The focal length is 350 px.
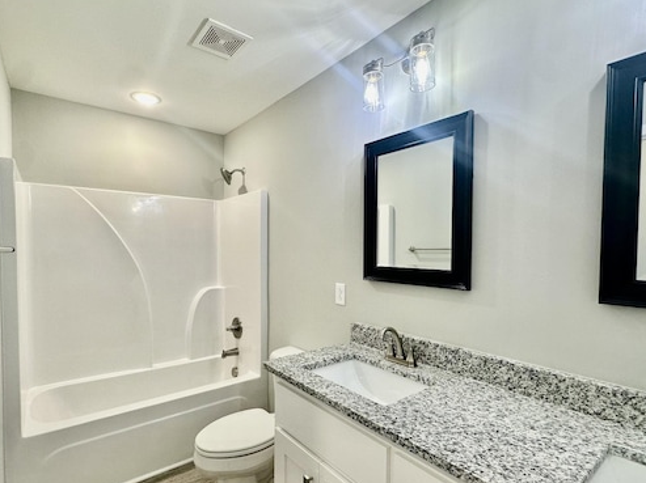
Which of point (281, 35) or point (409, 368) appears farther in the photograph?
point (281, 35)

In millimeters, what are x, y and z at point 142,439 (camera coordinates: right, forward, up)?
(-1101, 1965, -1205)

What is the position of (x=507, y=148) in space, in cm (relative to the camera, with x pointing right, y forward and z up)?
(65, 130, 33)

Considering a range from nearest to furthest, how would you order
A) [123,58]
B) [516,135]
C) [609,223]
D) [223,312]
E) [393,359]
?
[609,223] → [516,135] → [393,359] → [123,58] → [223,312]

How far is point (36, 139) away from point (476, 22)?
2.69 metres

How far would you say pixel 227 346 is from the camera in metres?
2.81

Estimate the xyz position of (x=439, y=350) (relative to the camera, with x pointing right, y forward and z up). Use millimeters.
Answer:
(478, 1449, -456)

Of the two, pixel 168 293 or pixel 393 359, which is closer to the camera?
pixel 393 359

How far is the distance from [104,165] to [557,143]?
279 centimetres

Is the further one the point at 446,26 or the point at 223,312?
the point at 223,312

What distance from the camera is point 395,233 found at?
1680 millimetres

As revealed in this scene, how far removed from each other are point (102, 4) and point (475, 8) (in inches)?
60.6

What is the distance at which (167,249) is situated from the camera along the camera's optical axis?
2713mm

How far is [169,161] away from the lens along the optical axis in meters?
2.86

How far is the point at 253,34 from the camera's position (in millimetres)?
1725

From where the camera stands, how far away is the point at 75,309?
2298 millimetres

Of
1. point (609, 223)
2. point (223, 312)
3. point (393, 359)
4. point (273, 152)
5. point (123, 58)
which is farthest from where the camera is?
point (223, 312)

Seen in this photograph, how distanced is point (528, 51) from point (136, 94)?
2.25 m

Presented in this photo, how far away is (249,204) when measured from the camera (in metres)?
2.61

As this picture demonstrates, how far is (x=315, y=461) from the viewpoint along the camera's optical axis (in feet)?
4.06

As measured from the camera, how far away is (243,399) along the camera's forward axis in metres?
2.37

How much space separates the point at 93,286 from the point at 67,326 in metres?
0.32

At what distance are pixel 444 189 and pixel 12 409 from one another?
2358mm
